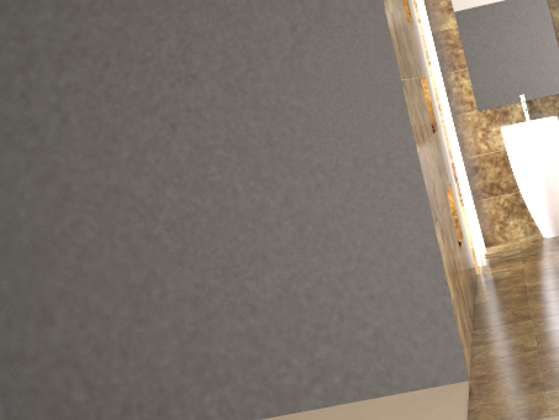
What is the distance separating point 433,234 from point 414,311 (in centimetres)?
38

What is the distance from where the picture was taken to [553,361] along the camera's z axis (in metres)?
5.26

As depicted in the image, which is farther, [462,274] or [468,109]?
[468,109]

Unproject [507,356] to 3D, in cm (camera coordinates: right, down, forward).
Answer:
(113, 70, 553)

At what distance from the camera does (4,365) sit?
573 centimetres

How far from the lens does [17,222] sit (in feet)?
18.5

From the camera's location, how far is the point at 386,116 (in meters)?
5.21

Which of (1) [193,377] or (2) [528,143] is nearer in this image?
(1) [193,377]

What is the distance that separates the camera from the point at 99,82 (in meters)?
5.46

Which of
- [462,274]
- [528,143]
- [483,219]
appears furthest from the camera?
[483,219]

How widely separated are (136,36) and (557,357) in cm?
257

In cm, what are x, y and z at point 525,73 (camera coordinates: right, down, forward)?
(203, -110, 874)

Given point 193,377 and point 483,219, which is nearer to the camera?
point 193,377

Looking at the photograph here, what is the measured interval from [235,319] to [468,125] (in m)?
4.03

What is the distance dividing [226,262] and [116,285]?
1.88 feet

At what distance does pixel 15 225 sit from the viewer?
18.5ft

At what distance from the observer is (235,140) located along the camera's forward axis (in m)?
5.36

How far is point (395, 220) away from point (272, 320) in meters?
0.77

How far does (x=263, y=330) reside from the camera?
17.9 feet

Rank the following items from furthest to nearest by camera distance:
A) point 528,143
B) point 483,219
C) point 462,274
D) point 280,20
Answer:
point 483,219 → point 528,143 → point 462,274 → point 280,20

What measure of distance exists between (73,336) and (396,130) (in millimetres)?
1915

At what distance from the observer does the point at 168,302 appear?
5.53 meters

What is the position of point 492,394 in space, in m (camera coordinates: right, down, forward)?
(0.94, 0.79, 4.99)
